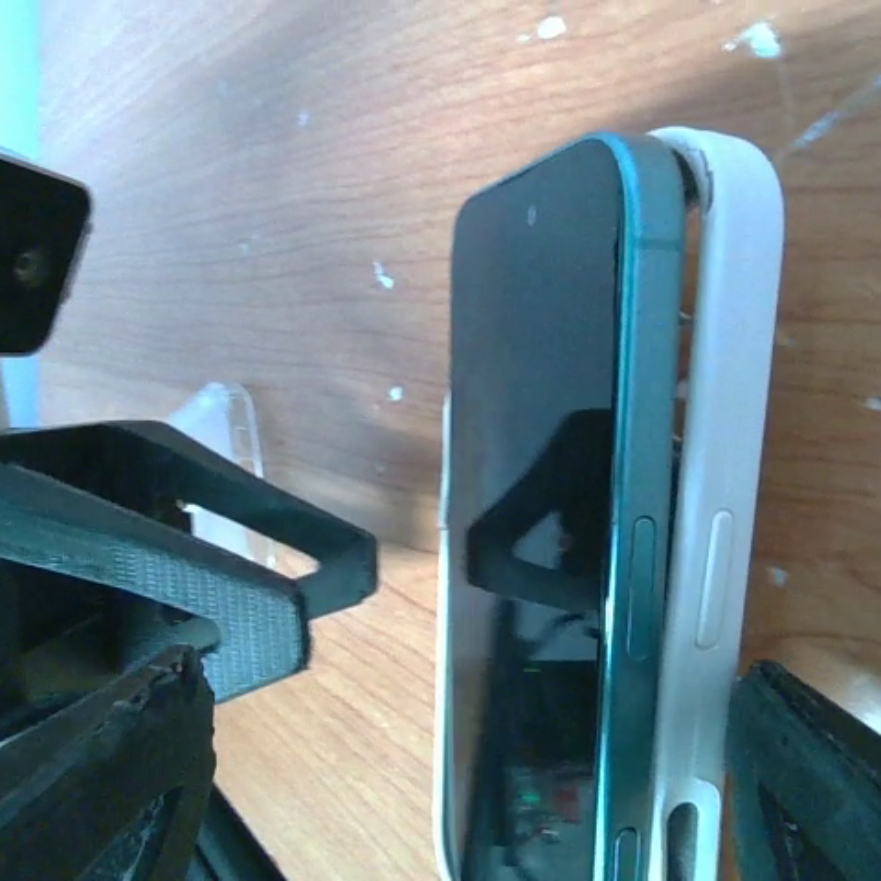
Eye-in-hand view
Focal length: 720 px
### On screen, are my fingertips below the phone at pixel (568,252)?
yes

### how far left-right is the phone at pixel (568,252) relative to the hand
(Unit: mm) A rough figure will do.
12 millimetres right

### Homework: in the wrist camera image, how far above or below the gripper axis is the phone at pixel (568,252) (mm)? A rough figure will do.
50 millimetres up

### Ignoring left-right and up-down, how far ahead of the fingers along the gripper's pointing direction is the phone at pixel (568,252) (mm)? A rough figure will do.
29 millimetres

